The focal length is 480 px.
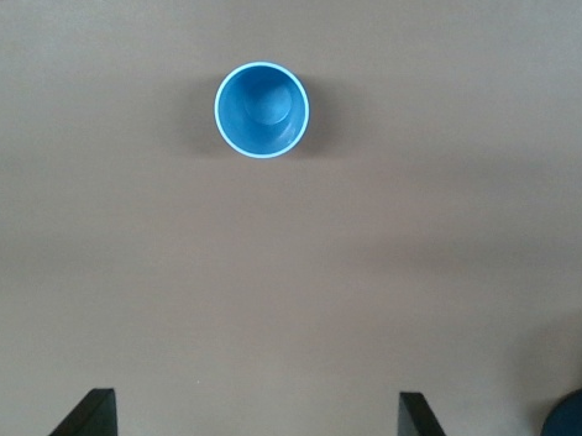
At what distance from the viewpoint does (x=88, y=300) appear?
1.886ft

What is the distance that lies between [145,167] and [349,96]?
231 mm

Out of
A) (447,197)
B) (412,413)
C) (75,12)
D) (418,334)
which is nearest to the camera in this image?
(412,413)

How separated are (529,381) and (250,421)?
36.8 centimetres

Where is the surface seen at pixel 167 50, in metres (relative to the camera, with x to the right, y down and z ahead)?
(-0.124, -0.169, 0.484)

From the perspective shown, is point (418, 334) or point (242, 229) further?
point (418, 334)

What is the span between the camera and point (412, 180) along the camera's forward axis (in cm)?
52.4

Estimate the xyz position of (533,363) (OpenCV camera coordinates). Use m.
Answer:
(0.308, 0.185, 0.598)

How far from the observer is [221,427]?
63.4 centimetres

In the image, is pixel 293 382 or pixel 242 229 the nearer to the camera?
pixel 242 229

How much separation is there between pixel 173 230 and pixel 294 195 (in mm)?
143

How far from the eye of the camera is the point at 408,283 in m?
0.563

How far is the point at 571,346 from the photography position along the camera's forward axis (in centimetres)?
58.9

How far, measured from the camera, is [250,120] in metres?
0.493

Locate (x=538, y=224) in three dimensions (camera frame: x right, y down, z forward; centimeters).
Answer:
(28.1, 0.7, 53.9)

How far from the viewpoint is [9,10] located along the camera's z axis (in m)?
0.474

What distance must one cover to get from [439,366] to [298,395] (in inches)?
7.26

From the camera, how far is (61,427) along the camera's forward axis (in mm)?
123

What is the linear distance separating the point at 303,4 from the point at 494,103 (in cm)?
22.1

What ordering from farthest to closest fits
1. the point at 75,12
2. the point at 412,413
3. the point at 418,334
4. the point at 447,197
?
the point at 418,334
the point at 447,197
the point at 75,12
the point at 412,413

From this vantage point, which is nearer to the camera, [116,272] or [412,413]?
[412,413]

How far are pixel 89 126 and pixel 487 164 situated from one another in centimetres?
42.9

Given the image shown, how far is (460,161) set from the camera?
0.517m
